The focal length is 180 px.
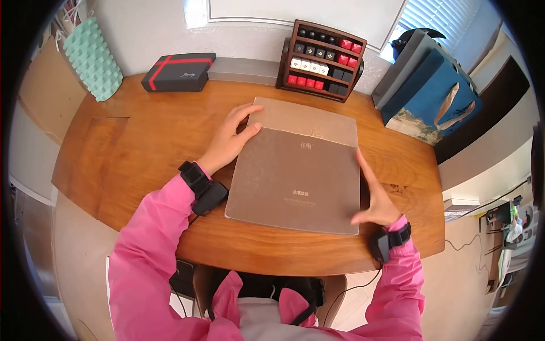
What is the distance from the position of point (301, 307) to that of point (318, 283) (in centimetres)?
14.6

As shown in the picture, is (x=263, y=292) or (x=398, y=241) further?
(x=263, y=292)

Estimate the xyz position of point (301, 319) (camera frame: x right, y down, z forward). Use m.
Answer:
(0.061, 0.391, 0.314)

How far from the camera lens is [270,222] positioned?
0.858ft

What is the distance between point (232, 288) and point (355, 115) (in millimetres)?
558

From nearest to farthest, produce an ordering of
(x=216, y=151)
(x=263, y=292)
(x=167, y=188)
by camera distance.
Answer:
(x=167, y=188)
(x=216, y=151)
(x=263, y=292)

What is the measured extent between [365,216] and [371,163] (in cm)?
16.7

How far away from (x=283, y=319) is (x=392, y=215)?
0.346m

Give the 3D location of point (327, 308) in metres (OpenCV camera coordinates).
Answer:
(0.175, 0.498, 0.442)

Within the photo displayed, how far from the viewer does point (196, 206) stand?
0.263m

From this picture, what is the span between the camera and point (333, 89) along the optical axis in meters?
0.366

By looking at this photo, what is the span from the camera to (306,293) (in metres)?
0.403

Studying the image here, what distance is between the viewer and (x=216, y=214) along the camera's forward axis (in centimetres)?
29.8

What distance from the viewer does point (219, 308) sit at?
0.311 m

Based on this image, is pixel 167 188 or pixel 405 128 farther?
pixel 405 128

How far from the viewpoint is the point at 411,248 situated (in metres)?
0.253

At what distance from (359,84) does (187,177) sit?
1.693 ft

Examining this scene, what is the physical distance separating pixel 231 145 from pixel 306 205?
161mm

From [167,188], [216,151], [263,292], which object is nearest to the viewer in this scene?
[167,188]

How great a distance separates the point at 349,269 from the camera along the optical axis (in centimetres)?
28.7

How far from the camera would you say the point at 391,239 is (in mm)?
270

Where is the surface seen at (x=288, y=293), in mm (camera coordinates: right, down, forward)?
(28, 325, 361)

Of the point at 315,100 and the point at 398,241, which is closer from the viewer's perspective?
the point at 398,241
